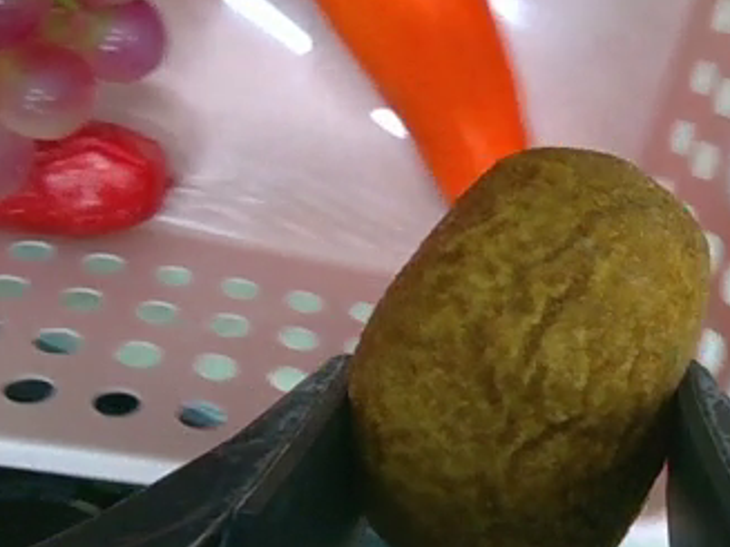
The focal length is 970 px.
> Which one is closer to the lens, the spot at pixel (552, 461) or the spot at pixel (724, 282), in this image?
the spot at pixel (552, 461)
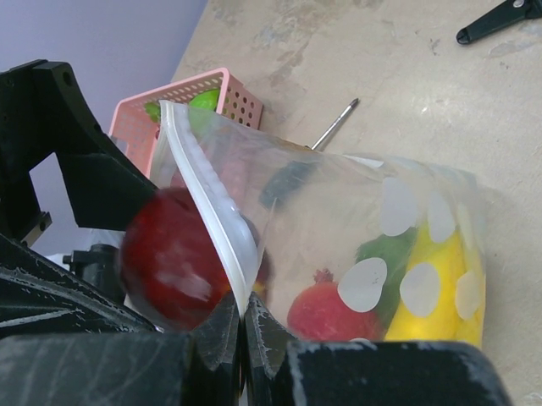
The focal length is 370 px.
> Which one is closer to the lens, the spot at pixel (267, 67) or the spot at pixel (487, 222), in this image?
the spot at pixel (487, 222)
